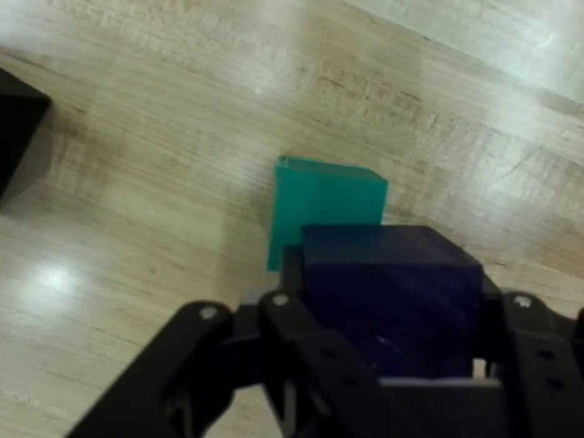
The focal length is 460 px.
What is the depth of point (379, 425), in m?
0.073
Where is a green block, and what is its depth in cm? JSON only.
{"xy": [328, 199], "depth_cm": 17.7}
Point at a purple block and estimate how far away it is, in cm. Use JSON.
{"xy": [392, 317], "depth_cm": 13.1}
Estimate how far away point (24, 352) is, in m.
0.246
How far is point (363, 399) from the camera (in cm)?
8.1
